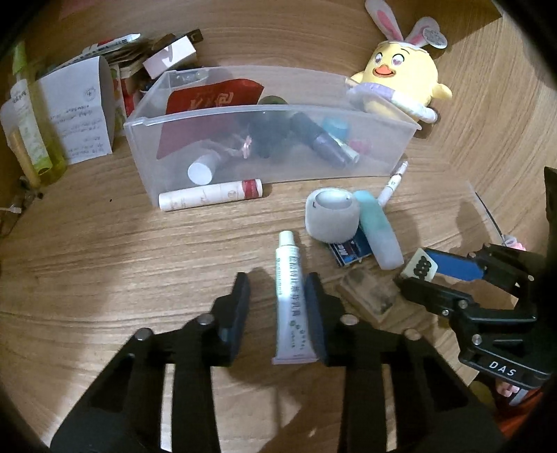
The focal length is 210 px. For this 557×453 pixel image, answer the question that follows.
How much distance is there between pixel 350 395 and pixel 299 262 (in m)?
0.092

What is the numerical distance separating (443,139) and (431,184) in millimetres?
174

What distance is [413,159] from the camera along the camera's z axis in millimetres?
272

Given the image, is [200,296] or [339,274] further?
[339,274]

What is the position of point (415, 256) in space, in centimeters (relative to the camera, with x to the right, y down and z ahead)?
(10.5, 2.3, 14.0)

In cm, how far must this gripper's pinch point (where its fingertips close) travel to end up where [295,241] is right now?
3.7

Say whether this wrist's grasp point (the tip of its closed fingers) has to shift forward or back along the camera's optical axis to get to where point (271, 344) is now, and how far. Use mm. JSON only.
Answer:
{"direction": "back", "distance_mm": 20}

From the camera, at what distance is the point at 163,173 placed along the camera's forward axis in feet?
0.460

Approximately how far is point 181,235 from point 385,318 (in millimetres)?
158

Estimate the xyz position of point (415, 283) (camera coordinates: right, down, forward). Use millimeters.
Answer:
(93, 39, 120)

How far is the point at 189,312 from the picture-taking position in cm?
11.5

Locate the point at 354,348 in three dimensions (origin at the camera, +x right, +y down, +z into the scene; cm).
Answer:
(2.6, 4.2, 6.2)

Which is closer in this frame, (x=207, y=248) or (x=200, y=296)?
(x=200, y=296)

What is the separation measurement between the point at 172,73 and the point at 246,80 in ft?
0.366

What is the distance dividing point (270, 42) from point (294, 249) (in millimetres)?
363

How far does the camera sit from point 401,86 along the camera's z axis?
9.84 inches

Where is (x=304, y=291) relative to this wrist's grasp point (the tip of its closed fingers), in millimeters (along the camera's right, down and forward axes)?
(15, 2, -13)

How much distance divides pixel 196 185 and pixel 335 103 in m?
0.256

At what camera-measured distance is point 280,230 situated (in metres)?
0.161

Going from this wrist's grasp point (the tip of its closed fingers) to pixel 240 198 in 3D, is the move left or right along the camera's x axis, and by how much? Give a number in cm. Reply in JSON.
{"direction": "left", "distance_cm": 3.0}

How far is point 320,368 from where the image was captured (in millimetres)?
103

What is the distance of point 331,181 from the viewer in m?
0.205

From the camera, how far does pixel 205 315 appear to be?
0.078m

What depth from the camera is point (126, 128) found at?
9.9 cm

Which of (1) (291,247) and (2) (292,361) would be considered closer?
(2) (292,361)
